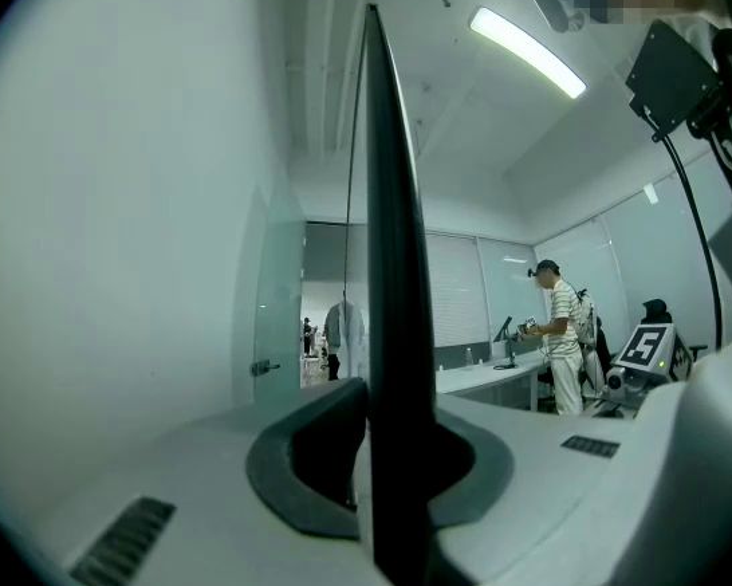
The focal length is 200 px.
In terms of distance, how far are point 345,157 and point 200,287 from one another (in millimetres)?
2279

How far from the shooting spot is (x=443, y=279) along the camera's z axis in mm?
2046

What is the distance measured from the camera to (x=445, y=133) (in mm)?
1939

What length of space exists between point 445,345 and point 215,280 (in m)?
1.942

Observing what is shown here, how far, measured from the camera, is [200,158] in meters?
0.527

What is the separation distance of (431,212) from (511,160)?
1.663 meters

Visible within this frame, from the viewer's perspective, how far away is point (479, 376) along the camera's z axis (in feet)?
5.007

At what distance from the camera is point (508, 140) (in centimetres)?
187.1

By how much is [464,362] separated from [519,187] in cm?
280.5

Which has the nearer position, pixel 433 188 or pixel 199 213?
pixel 199 213

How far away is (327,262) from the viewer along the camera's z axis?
2.022 meters

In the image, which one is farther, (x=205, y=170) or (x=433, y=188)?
(x=433, y=188)

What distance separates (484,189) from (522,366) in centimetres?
235.8

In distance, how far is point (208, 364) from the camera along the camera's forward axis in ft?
1.987

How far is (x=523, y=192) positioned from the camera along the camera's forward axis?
2.407 meters

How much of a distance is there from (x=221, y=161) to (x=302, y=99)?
1.613 m

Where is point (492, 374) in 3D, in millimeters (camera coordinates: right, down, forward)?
(1067, 709, 1489)

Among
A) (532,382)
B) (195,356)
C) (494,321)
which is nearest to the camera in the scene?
(195,356)

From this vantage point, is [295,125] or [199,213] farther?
[295,125]

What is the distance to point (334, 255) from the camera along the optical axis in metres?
2.046

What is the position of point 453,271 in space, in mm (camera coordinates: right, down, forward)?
(960, -230, 2088)

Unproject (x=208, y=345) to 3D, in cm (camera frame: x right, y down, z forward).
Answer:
(-56.7, 19.4, 62.0)

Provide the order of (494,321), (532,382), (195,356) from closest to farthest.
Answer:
(195,356)
(532,382)
(494,321)
